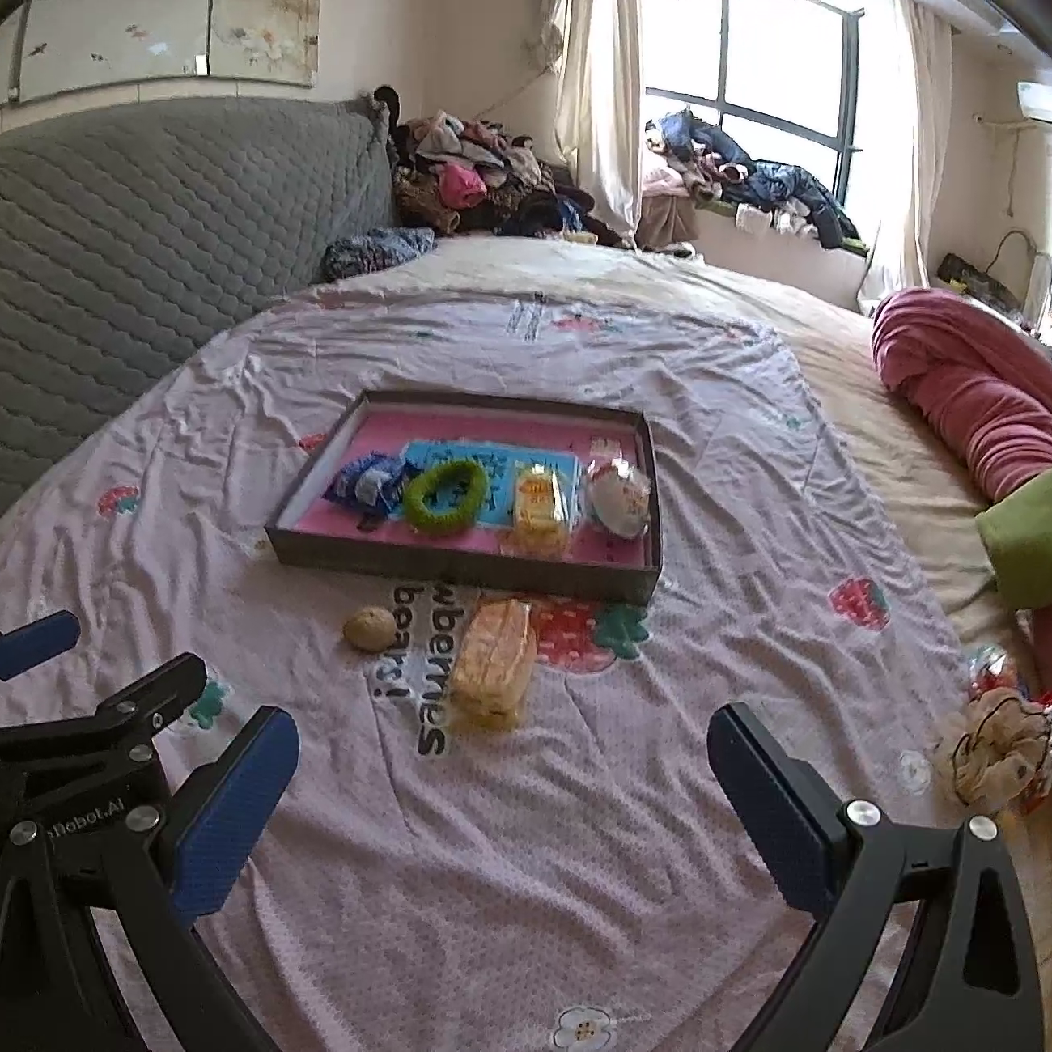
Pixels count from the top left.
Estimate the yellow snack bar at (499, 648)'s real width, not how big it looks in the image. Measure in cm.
4.4cm.
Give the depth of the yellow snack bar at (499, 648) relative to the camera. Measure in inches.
11.3in.
